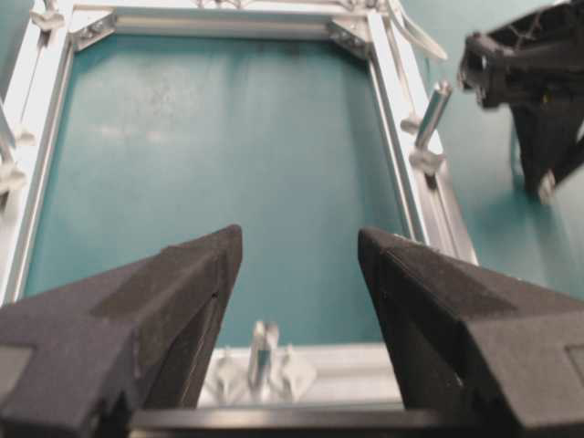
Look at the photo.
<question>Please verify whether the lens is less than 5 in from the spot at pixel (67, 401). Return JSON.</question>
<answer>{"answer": true}</answer>
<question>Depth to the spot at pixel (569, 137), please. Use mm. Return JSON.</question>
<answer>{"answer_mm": 376}</answer>
